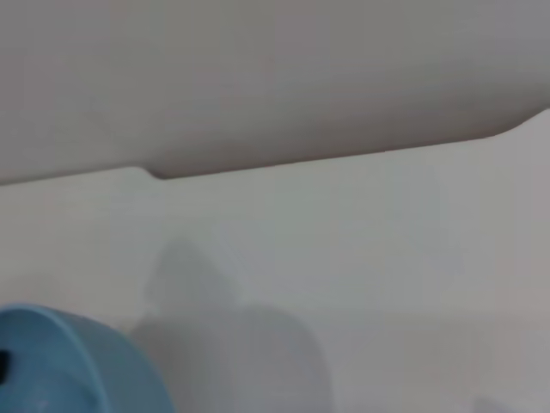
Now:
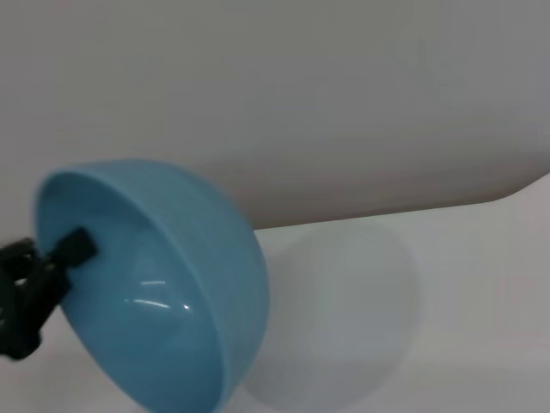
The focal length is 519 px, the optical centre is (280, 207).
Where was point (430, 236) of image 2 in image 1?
[423, 173]
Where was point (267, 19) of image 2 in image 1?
out of view
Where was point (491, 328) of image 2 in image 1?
[487, 262]
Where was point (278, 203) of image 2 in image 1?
[264, 143]
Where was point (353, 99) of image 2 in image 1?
[351, 27]
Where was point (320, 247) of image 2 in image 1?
[310, 187]
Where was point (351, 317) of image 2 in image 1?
[343, 256]
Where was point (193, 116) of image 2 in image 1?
[178, 45]
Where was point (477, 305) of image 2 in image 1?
[472, 240]
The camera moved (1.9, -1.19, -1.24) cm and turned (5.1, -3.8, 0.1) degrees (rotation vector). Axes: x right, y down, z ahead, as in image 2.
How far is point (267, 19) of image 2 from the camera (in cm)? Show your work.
Match in image 1: out of view, so can't triangulate
Depth ≈ 31.9 cm
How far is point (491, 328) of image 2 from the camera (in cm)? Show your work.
Match in image 1: (487, 262)
Lens distortion: small
With the camera's turn undone = (487, 262) rotated by (-5.1, 3.8, -0.1) degrees = (531, 311)
Shift in x = 531 − 491 = 40 px
Pixels from centre = 531 − 280 = 251 px
Depth = (focal length × move right − pixels from centre × move ahead) / shift = (519 × 1.9 − 251 × (-1.24)) / 40 = (986.1 − (-311.24)) / 40 = 1297.34 / 40 = 32.4 cm
